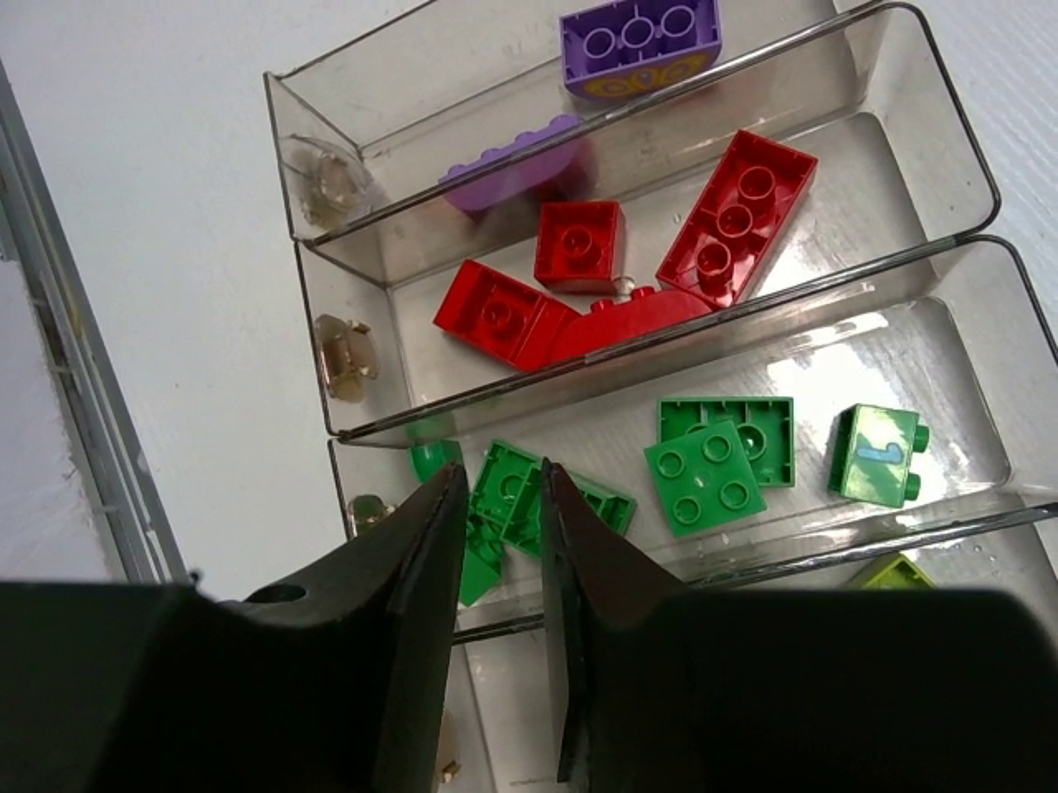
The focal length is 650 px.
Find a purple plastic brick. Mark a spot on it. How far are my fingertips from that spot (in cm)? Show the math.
Where the fingertips would meet: at (502, 478), depth ≈ 14.9 cm
Purple plastic brick: at (625, 48), depth ≈ 26.9 cm
Ahead = object depth − fingertip depth = 26.9 − 14.9 = 12.0 cm
Right of the fingertips ≈ 4.6 cm
Down from the fingertips ≈ -16.6 cm
Total distance = √(ahead² + right² + down²) = √(12.0² + 4.6² + (-16.6)²) = 21.0 cm
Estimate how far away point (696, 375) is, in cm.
26.1
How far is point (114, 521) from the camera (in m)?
0.357
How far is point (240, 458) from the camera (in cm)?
33.2
